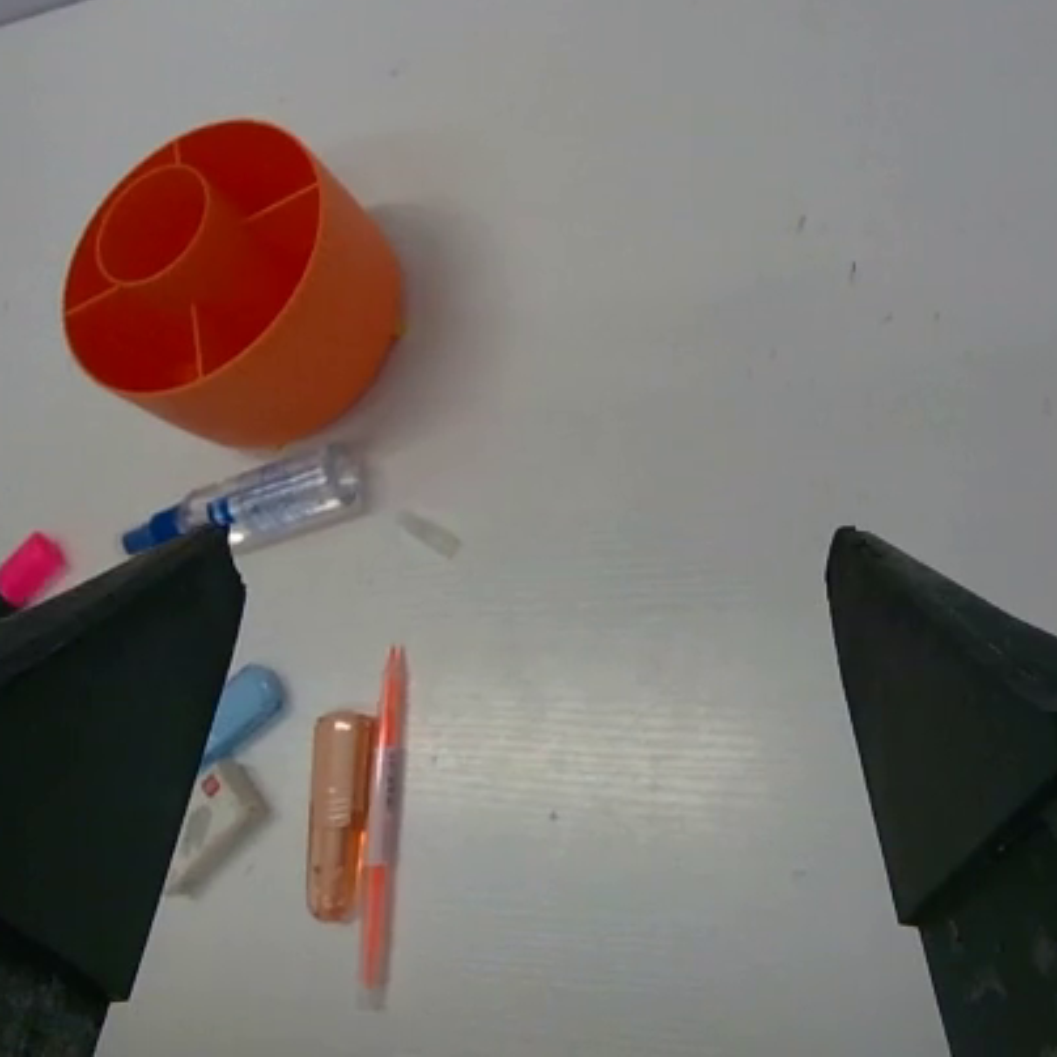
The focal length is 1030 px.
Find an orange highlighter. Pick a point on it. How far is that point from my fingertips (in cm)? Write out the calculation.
Where the fingertips would meet: at (529, 554), depth ~ 14.9 cm
Orange highlighter: at (393, 702), depth ~ 45.7 cm
Ahead = object depth - fingertip depth = 45.7 - 14.9 = 30.8 cm
Right of the fingertips ~ -7.3 cm
Down from the fingertips ~ 10.6 cm
Straight-line distance = sqrt(ahead**2 + right**2 + down**2) = sqrt(30.8**2 + (-7.3)**2 + 10.6**2) = 33.4 cm
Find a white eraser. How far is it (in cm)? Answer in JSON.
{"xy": [223, 809], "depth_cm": 45.3}
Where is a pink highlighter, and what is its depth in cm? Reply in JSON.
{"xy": [37, 561], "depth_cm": 54.8}
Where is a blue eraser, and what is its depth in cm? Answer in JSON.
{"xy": [252, 697], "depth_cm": 47.3}
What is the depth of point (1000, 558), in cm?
39.0
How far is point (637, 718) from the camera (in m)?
0.418
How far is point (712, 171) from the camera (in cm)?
50.3
